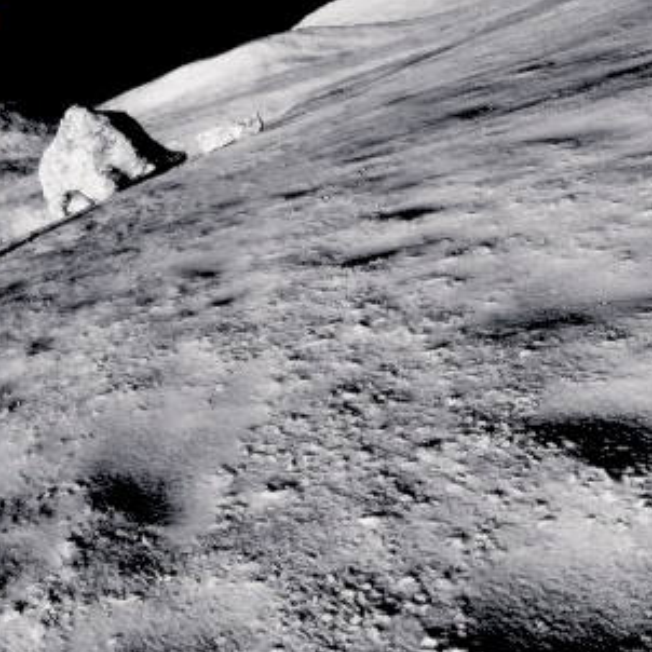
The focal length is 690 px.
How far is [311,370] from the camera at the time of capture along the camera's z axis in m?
4.50

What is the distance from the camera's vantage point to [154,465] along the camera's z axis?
4023 millimetres

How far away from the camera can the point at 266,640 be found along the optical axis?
260 centimetres

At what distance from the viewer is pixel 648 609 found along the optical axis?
2332 millimetres

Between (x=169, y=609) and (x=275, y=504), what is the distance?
695 millimetres

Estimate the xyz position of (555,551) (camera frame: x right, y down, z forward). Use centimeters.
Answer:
(77, 77, 263)

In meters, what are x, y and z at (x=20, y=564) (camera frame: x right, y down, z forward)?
(-1.59, 1.23, 3.48)

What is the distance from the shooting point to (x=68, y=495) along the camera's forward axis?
3996 millimetres

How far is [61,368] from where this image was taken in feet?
20.4

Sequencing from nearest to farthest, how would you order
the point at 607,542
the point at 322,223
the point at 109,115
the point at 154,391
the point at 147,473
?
the point at 607,542
the point at 147,473
the point at 154,391
the point at 322,223
the point at 109,115

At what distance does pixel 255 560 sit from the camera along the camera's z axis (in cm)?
302

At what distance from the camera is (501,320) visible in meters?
4.29

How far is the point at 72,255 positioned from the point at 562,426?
37.4 ft

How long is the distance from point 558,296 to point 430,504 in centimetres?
184

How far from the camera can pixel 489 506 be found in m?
2.93

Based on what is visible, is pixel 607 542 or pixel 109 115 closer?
pixel 607 542

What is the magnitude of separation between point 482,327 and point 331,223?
11.6ft

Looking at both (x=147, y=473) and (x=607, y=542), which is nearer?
(x=607, y=542)

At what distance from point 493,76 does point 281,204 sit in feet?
22.3

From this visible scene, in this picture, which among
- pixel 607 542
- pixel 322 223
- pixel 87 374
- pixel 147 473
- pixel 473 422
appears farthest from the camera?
pixel 322 223

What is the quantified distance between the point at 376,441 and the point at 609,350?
122 cm

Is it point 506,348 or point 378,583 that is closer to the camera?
point 378,583

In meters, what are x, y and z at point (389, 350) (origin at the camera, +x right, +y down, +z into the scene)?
(0.36, 0.14, 4.40)
